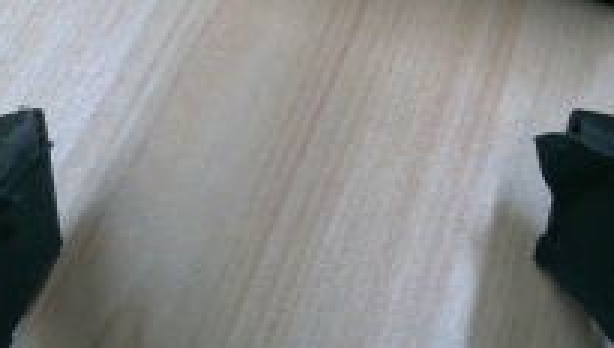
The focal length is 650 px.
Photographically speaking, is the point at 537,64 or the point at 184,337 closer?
the point at 184,337

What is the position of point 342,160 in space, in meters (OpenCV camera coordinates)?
(0.006, -0.002, 0.108)

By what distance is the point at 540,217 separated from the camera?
0.348 feet

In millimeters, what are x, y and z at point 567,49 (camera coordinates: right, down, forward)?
(47, -22, 120)

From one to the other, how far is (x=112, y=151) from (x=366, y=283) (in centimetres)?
4.6

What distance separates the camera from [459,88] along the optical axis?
11.5 centimetres

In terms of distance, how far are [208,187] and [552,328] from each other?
0.184 ft

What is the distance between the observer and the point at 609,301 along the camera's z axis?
83mm

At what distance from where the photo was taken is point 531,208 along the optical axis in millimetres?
107

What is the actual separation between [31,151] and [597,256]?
0.071m

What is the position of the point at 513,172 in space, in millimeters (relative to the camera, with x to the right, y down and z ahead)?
(34, 0, 109)

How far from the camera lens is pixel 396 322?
97 millimetres

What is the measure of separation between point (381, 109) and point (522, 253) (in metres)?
0.032

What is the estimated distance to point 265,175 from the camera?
10.5cm

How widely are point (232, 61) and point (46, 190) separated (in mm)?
45

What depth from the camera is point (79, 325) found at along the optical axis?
0.093 meters

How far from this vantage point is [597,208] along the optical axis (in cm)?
8.2

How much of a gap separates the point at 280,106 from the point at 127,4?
3.5 centimetres

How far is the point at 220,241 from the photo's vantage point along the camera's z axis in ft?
0.329

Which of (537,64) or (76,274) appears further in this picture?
(537,64)
